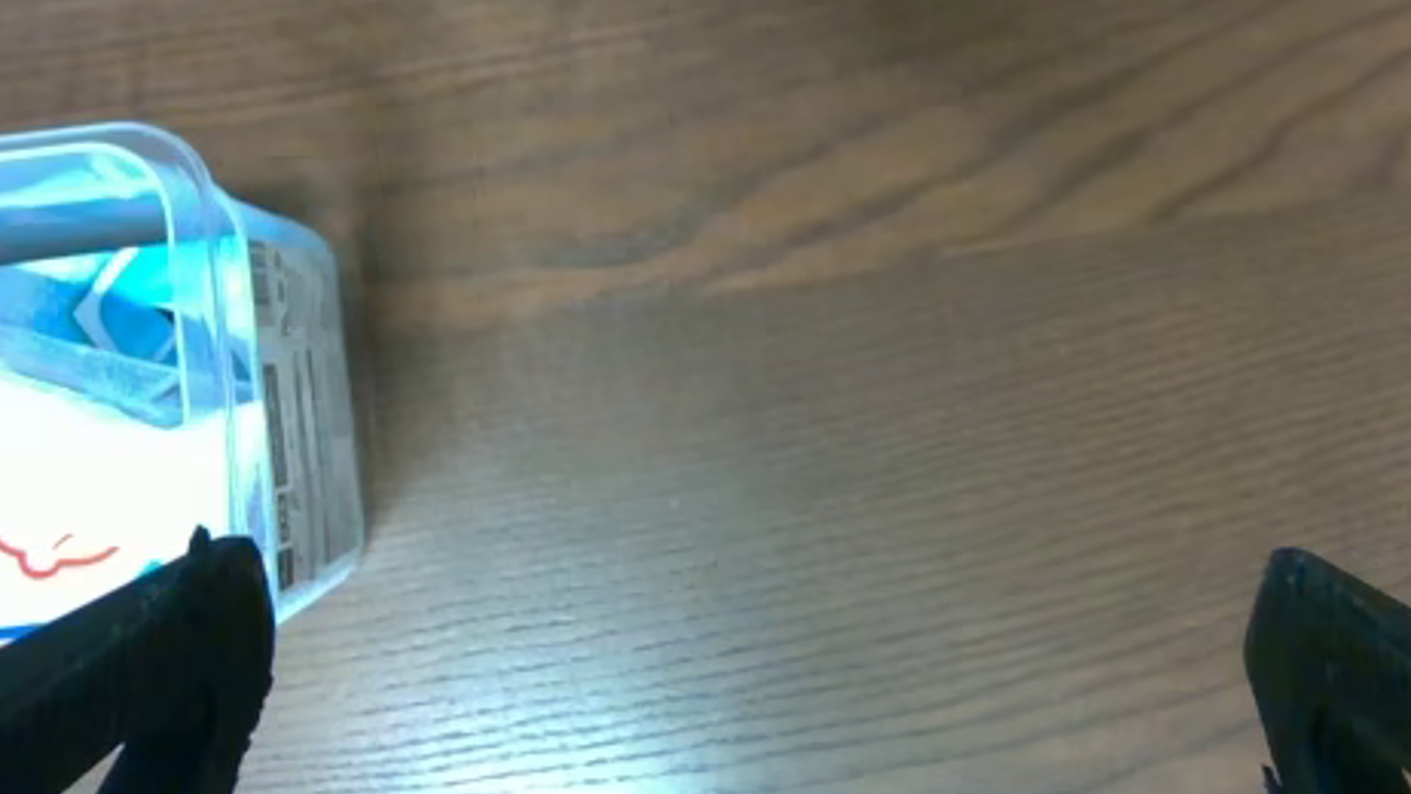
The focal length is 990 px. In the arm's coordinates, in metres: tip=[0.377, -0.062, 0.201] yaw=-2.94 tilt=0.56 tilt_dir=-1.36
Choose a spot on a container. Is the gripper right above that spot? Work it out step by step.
Container: at (65, 233)
Going straight down, the gripper lands at: (764, 465)
Gap right in the image ~ -0.195 m
Gap up in the image ~ 0.065 m
Image right, in the arm's axes = (cos(yaw), sin(yaw)) = (cos(-2.94), sin(-2.94)) = (-0.980, -0.200)
Image up, in the arm's axes = (-sin(yaw), cos(yaw)) = (0.200, -0.980)
Move = gap right * image right + gap up * image up = -0.195 * (-0.980, -0.200) + 0.065 * (0.200, -0.980) = (0.204, -0.025) m
Target = tip + move = (0.377, -0.062) + (0.204, -0.025) = (0.581, -0.087) m
Distance to move = sqrt(0.204**2 + (-0.025)**2) = 0.206 m
Lined up (within 0.02 m)? 0.206 >= 0.02, so no
